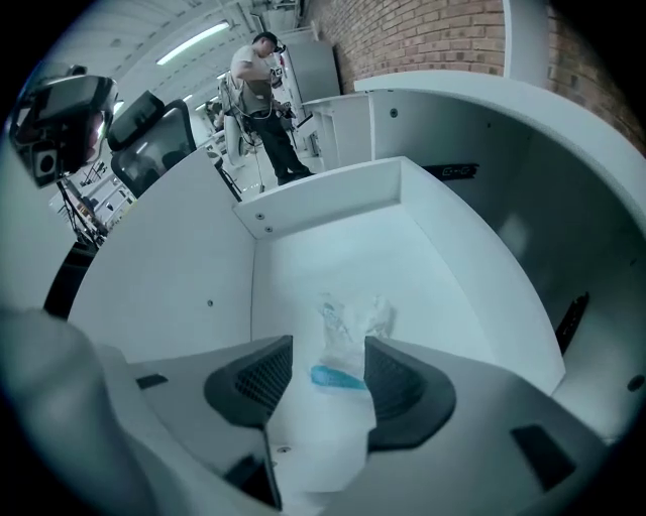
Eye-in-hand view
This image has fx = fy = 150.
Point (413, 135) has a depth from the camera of 7.7 inches.
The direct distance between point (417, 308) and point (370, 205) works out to 7.5 inches.
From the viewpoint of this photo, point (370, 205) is 10.4 inches away.
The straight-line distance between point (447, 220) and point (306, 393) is 10.6 inches.
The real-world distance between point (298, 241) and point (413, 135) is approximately 10.7 inches.
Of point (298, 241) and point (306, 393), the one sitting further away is point (298, 241).
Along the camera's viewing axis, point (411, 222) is 9.3 inches out.
